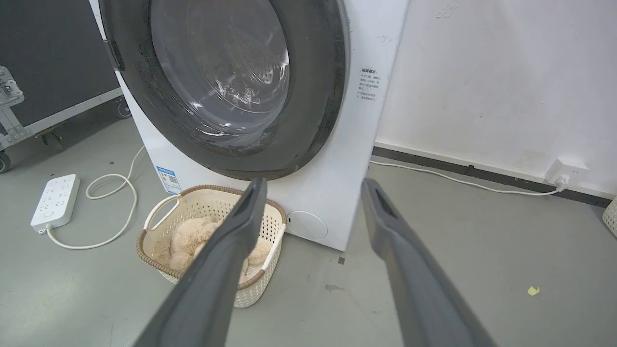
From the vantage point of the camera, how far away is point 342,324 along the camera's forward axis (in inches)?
20.67

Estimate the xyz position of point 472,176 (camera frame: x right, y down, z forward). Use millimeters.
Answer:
(663, 27, 944)

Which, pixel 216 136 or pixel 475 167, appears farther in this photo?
pixel 475 167

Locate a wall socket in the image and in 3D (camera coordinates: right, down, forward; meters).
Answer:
(563, 170), at (0.893, 0.004, 0.785)

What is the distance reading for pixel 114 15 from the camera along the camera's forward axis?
1.377 feet

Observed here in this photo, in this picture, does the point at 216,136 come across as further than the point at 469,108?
No

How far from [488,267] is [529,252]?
0.544 feet

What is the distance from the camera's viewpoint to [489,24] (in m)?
0.669

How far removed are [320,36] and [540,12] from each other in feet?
2.414

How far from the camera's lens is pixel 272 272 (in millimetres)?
568

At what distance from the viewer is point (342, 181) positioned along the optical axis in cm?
48.9

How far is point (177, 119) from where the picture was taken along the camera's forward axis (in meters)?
0.522

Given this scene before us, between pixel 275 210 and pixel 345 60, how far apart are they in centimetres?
39.6

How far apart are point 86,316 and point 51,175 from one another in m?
0.697

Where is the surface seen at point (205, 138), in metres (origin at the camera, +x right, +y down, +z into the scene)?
(-0.224, -0.069, 0.519)

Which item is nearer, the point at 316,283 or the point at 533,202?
the point at 316,283

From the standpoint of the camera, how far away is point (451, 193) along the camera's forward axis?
882mm

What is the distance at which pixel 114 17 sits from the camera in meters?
0.422
